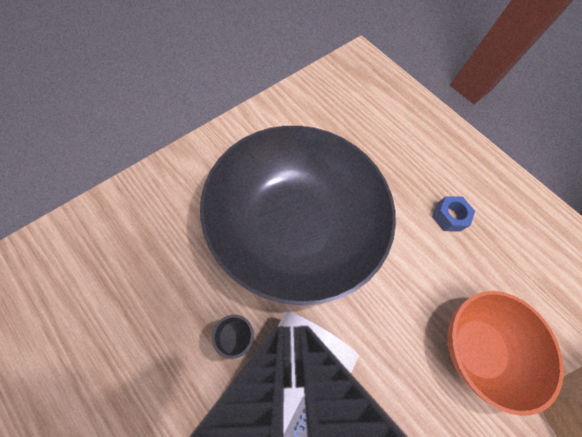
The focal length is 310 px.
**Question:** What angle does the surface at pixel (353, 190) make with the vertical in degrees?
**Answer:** Roughly 47 deg.

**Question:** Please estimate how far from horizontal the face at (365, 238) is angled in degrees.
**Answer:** Roughly 46 deg.

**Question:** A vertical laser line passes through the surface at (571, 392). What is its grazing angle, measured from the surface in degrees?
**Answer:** Roughly 0 deg.

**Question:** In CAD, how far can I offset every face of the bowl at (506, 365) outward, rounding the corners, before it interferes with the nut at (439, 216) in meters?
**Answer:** Roughly 0.068 m.

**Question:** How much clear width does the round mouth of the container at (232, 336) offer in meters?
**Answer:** Roughly 0.026 m.

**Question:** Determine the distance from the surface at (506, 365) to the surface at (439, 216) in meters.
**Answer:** Roughly 0.141 m.

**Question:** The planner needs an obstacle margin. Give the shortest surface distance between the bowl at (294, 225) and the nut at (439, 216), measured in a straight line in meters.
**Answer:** Roughly 0.065 m.

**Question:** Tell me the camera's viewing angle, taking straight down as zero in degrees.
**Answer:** Roughly 23 deg.

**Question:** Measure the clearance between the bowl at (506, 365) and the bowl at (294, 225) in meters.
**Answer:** Roughly 0.071 m.

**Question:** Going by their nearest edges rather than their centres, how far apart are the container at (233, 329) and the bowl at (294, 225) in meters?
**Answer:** Roughly 0.019 m.

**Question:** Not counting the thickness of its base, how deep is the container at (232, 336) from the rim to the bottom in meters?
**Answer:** Roughly 0.031 m.

